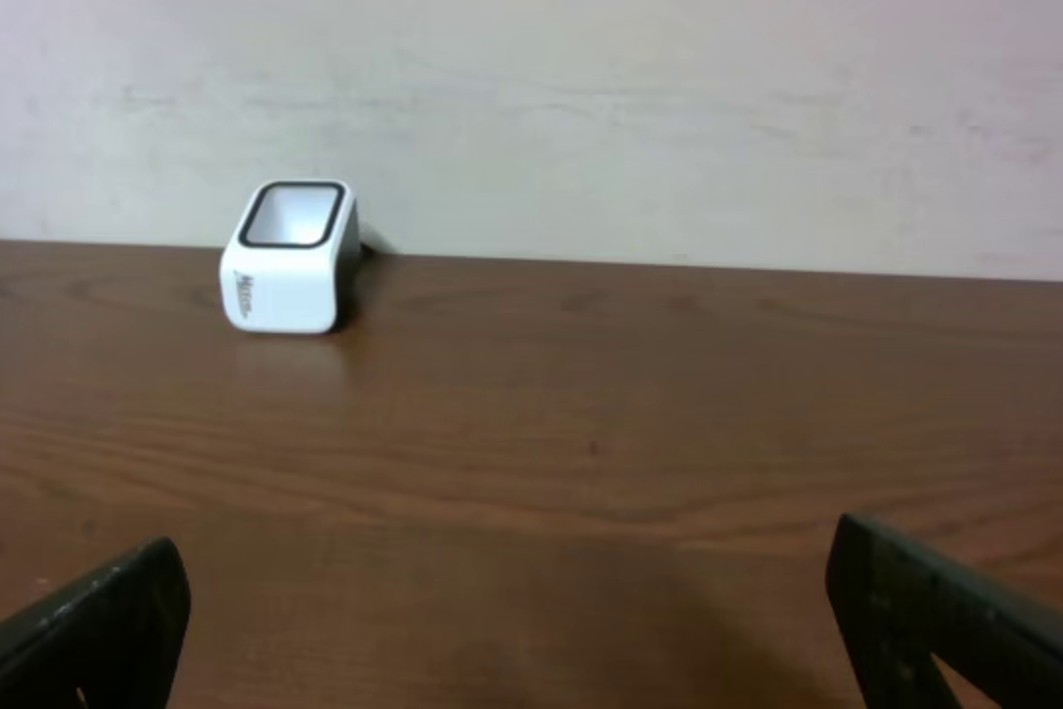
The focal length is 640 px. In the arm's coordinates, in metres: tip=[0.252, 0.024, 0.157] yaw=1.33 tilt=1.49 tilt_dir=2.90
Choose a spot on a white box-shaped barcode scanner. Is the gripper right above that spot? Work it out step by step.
White box-shaped barcode scanner: pixel (294, 249)
Spot straight below the gripper: below the image
Gap right in the image: about -0.148 m
Gap up in the image: about 0.375 m
Image right, in the arm's axes = (cos(yaw), sin(yaw)) = (cos(1.33), sin(1.33)) = (0.238, 0.971)
Image up, in the arm's axes = (-sin(yaw), cos(yaw)) = (-0.971, 0.238)
Move = gap right * image right + gap up * image up = -0.148 * (0.238, 0.971) + 0.375 * (-0.971, 0.238) = (-0.399, -0.054) m
Target = tip + move = (0.252, 0.024) + (-0.399, -0.054) = (-0.147, -0.030) m
Length of the move = sqrt((-0.399)^2 + (-0.054)^2) = 0.403 m
Lined up (within 0.02 m)? 0.403 >= 0.02, so no
